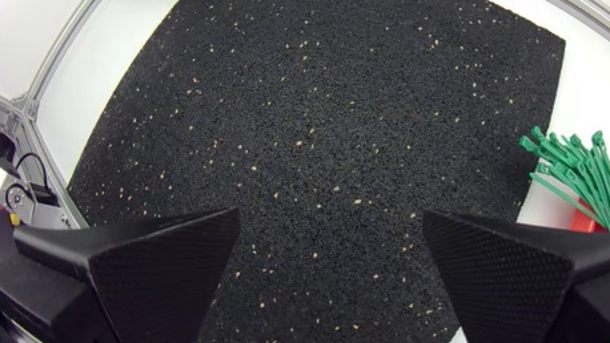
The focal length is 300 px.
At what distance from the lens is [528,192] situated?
27.5cm

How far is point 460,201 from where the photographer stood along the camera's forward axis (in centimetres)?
28.5

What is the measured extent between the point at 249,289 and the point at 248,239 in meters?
0.06

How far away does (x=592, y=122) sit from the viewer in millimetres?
260

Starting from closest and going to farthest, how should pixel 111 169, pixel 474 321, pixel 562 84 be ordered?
1. pixel 474 321
2. pixel 562 84
3. pixel 111 169

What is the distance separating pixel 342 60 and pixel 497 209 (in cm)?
24.8

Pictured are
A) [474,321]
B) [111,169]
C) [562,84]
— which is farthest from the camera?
[111,169]

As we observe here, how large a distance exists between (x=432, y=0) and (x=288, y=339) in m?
0.46

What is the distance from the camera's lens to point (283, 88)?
14.04 inches

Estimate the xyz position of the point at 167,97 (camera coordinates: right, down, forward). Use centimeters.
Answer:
(-20.3, -10.2, 40.1)

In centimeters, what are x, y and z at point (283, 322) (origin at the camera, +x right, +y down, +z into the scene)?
(-2.7, 16.7, 30.5)

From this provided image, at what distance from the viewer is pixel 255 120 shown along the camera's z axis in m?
0.36

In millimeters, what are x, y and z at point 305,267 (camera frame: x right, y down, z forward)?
(-1, 103, 311)

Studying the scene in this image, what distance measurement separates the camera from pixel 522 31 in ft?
0.96

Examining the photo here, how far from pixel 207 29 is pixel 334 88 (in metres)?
0.23

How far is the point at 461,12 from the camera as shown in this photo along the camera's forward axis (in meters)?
0.32

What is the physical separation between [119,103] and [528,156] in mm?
590

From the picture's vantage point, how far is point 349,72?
0.34 m

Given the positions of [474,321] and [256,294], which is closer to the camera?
[474,321]

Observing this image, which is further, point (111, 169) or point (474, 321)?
point (111, 169)

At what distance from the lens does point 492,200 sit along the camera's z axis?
27.6cm

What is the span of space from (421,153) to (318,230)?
13.6 centimetres

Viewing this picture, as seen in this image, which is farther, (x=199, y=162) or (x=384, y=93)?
(x=199, y=162)
